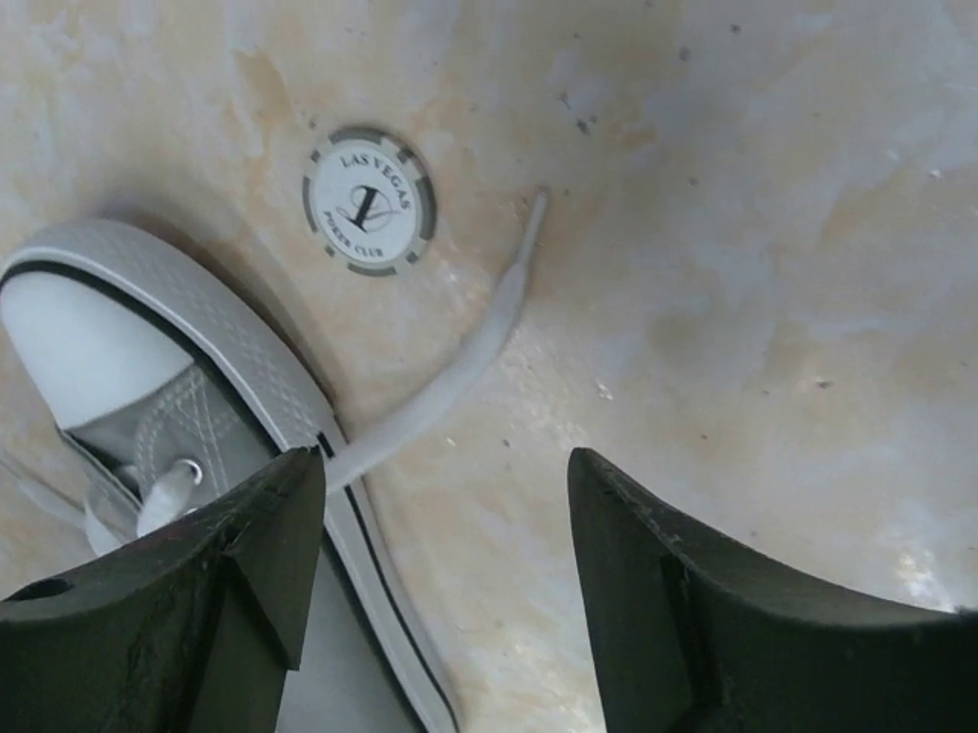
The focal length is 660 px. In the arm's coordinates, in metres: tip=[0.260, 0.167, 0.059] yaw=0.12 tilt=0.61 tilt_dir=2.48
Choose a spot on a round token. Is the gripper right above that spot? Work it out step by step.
Round token: pixel (365, 187)
Where the gripper would land: (516, 379)
Error right in the picture ~ -0.042 m
Error up in the picture ~ 0.051 m
Picture right, in the arm's axes = (cos(yaw), sin(yaw)) = (cos(0.12), sin(0.12)) = (0.993, 0.120)
Picture up, in the arm's axes = (-sin(yaw), cos(yaw)) = (-0.120, 0.993)
Move = error right * picture right + error up * picture up = -0.042 * (0.993, 0.120) + 0.051 * (-0.120, 0.993) = (-0.048, 0.046) m
New position = tip + move = (0.260, 0.167) + (-0.048, 0.046) = (0.212, 0.213) m
Distance to move = sqrt((-0.048)**2 + 0.046**2) = 0.066 m
Lined up (within 0.02 m)? 0.066 >= 0.02, so no
